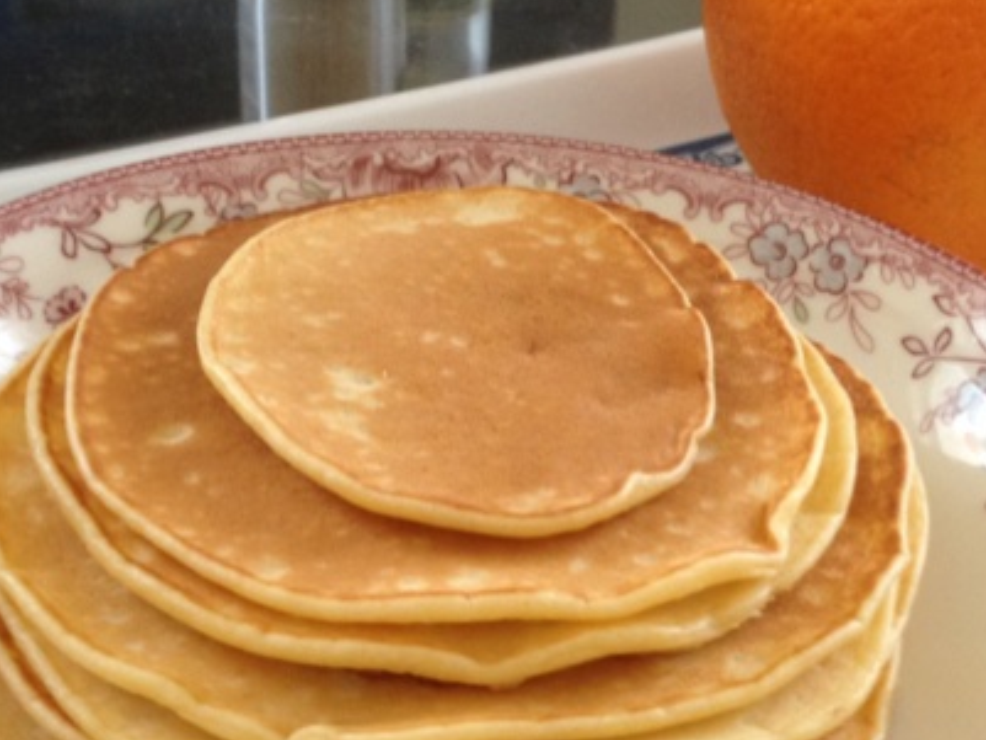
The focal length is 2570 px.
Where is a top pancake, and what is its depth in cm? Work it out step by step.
Pixel: (406, 561)
Edge pixels: (74, 443), (805, 495)
Size in the image = sqrt((805 - 74)^2 + (495 - 443)^2) = 733 px
True size: about 10.0 cm
Depth = focal length * true size / size in the image = 2570 * 10.0 / 733 = 35.1 cm
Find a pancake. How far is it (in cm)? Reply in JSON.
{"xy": [451, 640], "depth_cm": 33.4}
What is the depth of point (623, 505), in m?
0.345
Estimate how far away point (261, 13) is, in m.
0.585
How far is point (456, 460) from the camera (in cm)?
34.8
